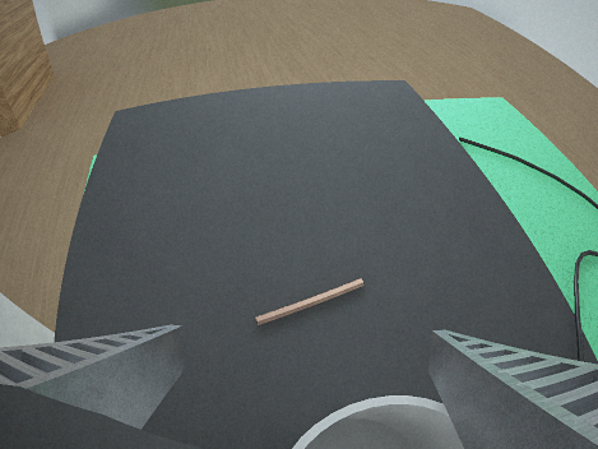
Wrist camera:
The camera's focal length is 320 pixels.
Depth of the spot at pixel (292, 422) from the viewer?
15.1 centimeters
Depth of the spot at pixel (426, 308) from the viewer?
19.2 centimeters
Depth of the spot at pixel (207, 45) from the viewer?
234.3 centimeters
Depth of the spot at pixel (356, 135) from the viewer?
30.0 centimeters
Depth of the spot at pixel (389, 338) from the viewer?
18.1 centimeters
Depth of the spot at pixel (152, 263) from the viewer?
21.1 centimeters
